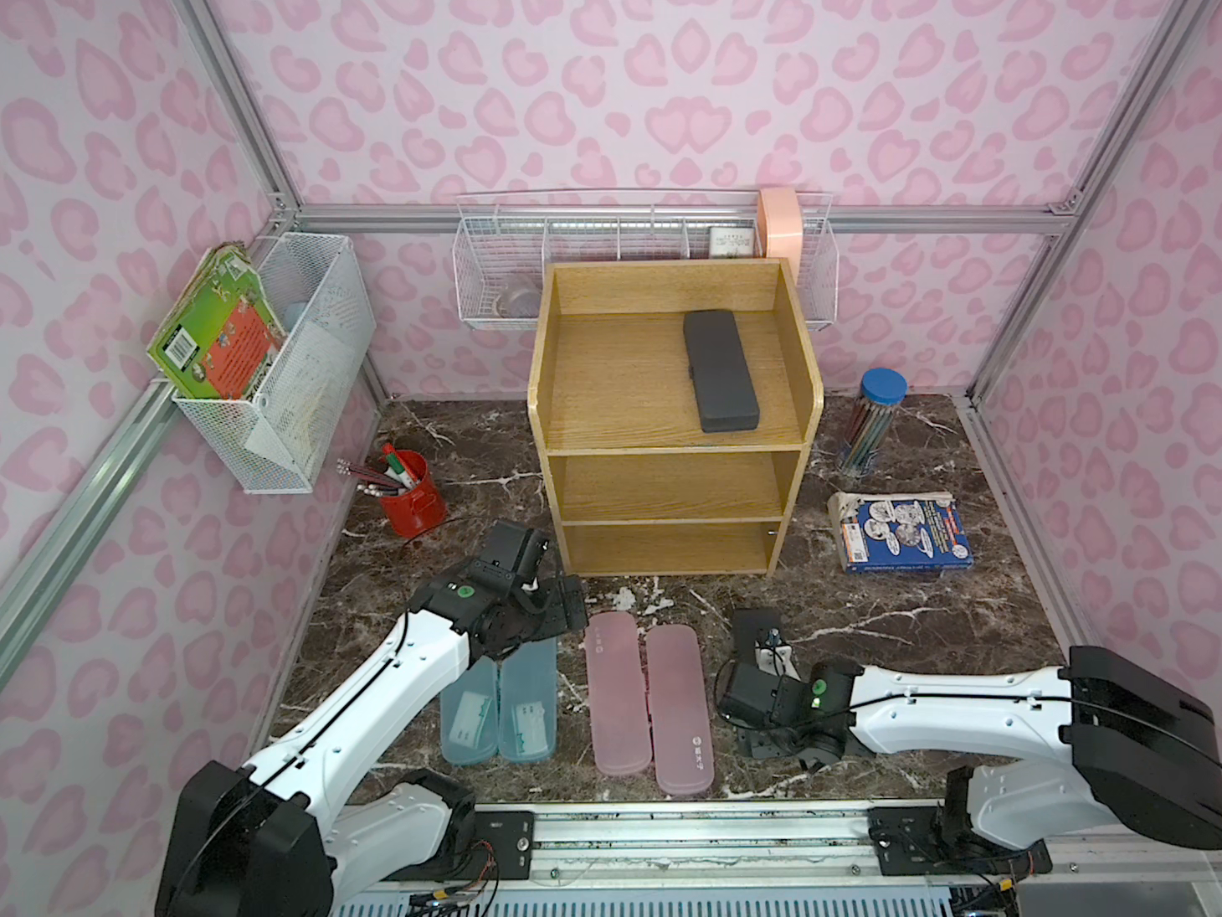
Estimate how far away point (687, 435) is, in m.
0.746
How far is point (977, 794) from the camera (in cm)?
63.7
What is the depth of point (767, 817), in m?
0.782
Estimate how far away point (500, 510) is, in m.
1.076
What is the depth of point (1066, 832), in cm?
55.1
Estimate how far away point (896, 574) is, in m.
0.985
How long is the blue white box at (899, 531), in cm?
21.6
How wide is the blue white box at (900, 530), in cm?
14.0
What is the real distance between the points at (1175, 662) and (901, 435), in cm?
51.1
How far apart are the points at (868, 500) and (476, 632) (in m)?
0.704
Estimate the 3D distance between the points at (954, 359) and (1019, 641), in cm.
54.9
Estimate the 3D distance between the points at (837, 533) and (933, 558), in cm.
14.7
